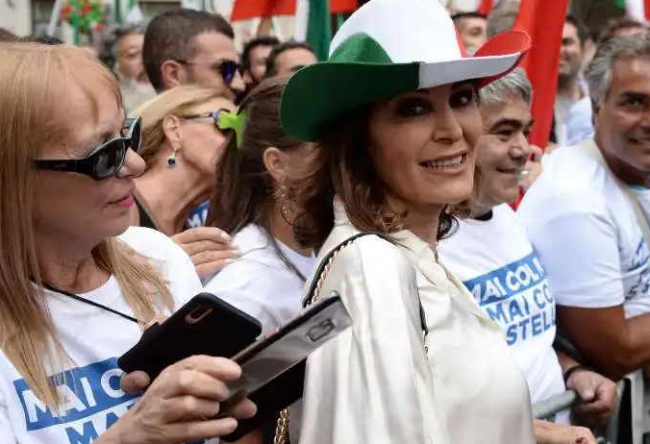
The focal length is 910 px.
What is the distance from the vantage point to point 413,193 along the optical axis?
6.07 ft

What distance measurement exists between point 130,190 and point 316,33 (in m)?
4.08

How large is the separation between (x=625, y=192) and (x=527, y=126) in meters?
0.51

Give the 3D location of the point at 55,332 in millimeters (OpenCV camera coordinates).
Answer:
(-489, 200, 1665)

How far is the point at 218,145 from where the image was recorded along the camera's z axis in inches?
136

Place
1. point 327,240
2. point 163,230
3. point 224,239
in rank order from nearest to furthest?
point 327,240 < point 224,239 < point 163,230

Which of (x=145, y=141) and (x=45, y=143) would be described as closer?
(x=45, y=143)

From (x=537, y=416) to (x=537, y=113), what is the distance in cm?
197

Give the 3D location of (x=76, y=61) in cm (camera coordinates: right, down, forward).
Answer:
(-46, -30, 170)

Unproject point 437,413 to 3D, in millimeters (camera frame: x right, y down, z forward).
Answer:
(189, 324, 1536)

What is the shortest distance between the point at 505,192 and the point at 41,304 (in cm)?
167

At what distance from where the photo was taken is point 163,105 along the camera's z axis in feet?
11.6

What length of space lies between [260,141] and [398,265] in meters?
1.39

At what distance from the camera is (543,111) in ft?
14.0

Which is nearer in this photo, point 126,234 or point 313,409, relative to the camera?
point 313,409

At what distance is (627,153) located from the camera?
333 centimetres

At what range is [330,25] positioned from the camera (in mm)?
5663

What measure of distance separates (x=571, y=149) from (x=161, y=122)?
1.57 m

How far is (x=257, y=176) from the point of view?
2.93m

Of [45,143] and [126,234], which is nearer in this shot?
[45,143]

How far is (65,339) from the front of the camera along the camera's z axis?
1685 millimetres

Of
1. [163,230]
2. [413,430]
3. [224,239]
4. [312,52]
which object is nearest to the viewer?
[413,430]

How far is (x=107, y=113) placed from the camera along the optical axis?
1702mm
